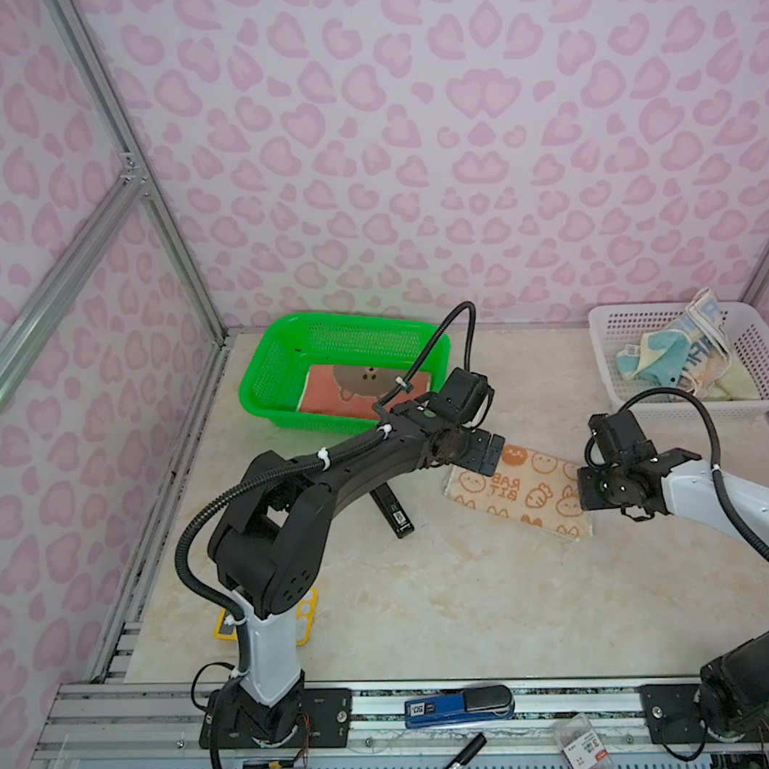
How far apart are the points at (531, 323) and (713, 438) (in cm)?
63.2
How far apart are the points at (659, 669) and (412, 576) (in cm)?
39.1
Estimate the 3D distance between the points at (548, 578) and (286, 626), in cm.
45.0
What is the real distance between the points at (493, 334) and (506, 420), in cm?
23.7
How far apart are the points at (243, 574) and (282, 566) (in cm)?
4.3
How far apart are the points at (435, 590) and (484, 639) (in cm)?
10.4
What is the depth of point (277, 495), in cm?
54.4
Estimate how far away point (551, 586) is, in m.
0.866
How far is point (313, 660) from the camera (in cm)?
80.3
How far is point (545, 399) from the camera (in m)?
1.105
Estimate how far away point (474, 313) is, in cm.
81.0
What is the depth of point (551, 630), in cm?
82.5
